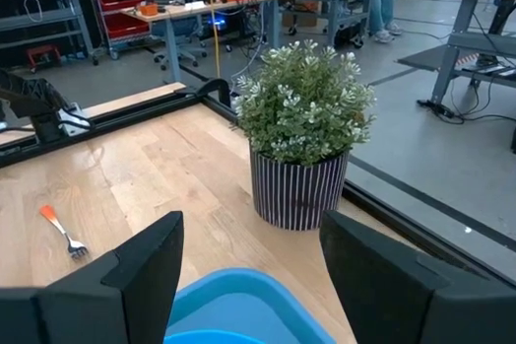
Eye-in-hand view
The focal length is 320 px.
(1) Say the move that gets the fingers lined up with the fork. Round it.
Solution: Along its own axes, the gripper should go toward the fork by 21 cm to the left and 20 cm down.
(2) What's the vertical misalignment between the gripper heading and the tray at pixel (236, 301), seen in the wrist cam? Round it.
Solution: In tool coordinates, the vertical delta from the gripper's pointing axis to the tray at pixel (236, 301) is 21 cm down.
(3) How far must I push the gripper forward so the fingertips line up with the tray at pixel (236, 301)? Round it.
Solution: In the pointing direction, the distance still to close between the jaws and the tray at pixel (236, 301) is 18 cm.
(4) Is the gripper going to be short of the fork even after moving 20 cm in the direction it points? Reply YES or NO.
Solution: YES
